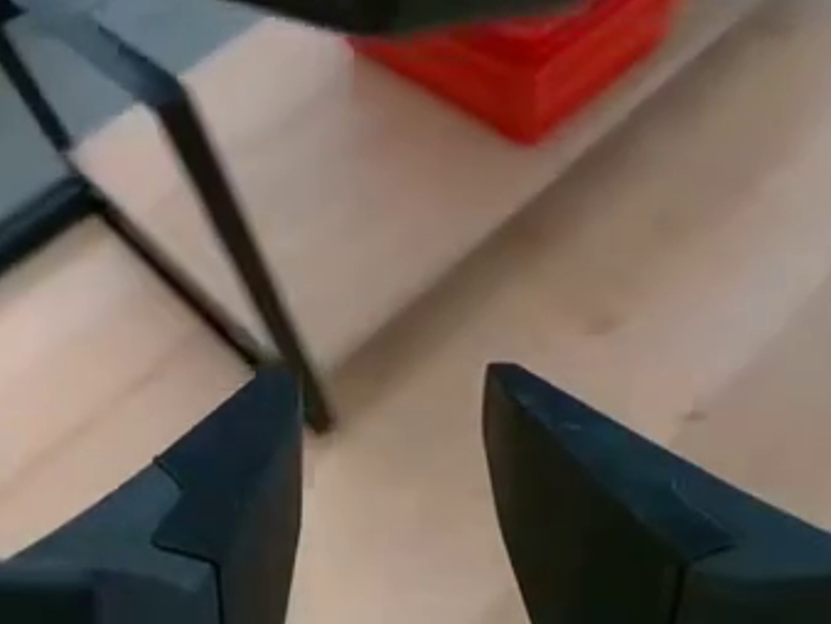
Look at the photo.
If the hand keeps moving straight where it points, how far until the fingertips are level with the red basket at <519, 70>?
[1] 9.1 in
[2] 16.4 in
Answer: 1
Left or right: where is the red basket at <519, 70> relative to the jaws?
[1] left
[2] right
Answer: 2
